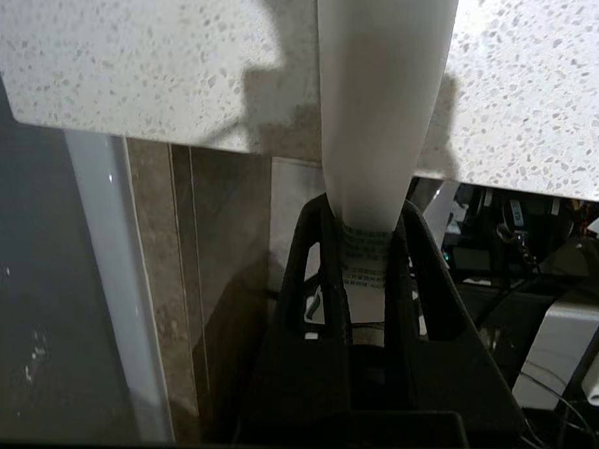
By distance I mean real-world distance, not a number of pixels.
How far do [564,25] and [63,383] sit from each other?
1.227m

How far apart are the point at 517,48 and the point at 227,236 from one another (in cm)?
76.9

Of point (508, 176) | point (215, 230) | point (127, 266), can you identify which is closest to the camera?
point (508, 176)

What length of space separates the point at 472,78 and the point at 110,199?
0.531 metres

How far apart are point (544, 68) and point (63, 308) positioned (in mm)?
1258

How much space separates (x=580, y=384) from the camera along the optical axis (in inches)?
16.85

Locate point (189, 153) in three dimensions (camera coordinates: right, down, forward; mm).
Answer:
(-166, -107, 654)

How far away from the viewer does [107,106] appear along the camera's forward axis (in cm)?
28.2

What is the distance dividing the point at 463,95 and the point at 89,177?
0.527 meters

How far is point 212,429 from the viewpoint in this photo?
0.993m

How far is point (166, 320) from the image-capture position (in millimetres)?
760

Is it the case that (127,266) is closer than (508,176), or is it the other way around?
(508,176)

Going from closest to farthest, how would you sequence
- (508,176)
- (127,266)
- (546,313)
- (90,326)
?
(508,176), (546,313), (127,266), (90,326)

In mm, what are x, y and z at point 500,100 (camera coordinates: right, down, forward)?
(113, -70, 233)

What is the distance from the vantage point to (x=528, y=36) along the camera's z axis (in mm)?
214

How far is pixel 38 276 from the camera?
1.108 meters

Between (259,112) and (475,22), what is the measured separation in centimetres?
13.1

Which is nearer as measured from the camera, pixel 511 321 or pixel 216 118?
pixel 216 118

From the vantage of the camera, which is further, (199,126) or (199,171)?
(199,171)

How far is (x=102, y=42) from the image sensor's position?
26.0 cm

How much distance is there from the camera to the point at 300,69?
0.810 feet

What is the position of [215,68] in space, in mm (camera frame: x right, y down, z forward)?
(-49, -93, 256)

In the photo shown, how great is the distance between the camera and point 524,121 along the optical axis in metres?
0.236
